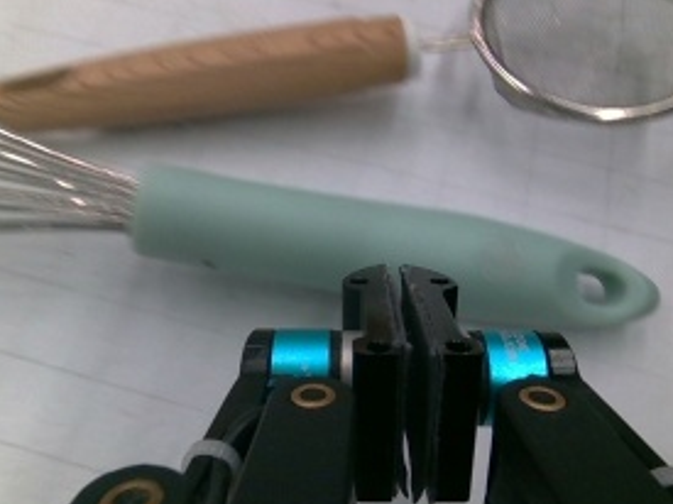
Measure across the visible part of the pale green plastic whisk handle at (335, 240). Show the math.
True size ≈ 13.1 cm
Edges: (138, 203), (654, 302)
Apparent size = √((654 - 138)² + (302 - 203)²) = 525 px
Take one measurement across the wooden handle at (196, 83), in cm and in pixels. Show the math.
True size ≈ 2.0 cm
Edges: (190, 41), (201, 117)
Apparent size = √((201 - 190)² + (117 - 41)²) = 77 px
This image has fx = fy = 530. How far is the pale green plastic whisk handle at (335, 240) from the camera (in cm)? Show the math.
Distance from the camera = focal length · true size / apparent size = 530 · 13.1 / 525 = 13.2 cm
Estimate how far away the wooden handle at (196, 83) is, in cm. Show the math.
Distance from the camera = focal length · true size / apparent size = 530 · 2.0 / 77 = 13.8 cm
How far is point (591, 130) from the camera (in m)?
0.16
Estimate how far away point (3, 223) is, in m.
0.14
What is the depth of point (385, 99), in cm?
16.5
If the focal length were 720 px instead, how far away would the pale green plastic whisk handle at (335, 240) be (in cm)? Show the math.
Distance from the camera = focal length · true size / apparent size = 720 · 13.1 / 525 = 18.0 cm
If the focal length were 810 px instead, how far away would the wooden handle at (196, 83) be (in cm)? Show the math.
Distance from the camera = focal length · true size / apparent size = 810 · 2.0 / 77 = 21.0 cm
